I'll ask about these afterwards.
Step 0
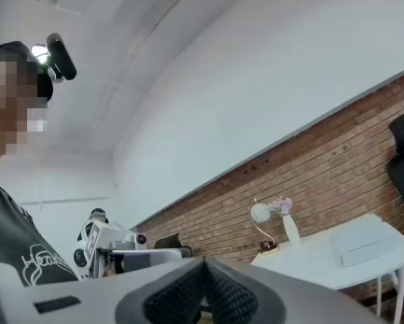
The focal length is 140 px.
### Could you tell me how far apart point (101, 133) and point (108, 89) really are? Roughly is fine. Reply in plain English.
I'd say 0.9 meters.

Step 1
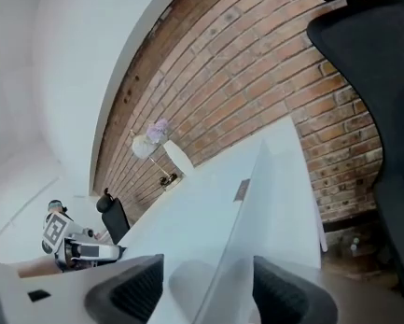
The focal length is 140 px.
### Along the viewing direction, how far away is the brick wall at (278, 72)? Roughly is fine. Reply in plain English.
Close to 0.5 meters.

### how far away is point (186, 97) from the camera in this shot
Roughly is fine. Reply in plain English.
It's roughly 0.7 meters from the lens.

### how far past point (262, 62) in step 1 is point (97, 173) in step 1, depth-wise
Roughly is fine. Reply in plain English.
I'd say 1.3 meters.

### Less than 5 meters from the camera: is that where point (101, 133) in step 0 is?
yep

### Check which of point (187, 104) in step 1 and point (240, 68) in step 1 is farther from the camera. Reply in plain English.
Point (187, 104) in step 1, it's more distant.

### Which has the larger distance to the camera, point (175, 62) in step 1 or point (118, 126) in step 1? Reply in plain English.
Looks like point (118, 126) in step 1.

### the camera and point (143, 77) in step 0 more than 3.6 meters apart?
nope

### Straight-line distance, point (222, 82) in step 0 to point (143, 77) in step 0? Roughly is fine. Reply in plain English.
Best guess: 1.3 meters.

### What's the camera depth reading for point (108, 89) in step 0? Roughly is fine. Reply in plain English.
Roughly 1.8 meters.

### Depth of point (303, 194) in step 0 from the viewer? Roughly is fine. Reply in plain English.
I'd say 0.8 meters.

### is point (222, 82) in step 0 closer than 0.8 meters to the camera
nope

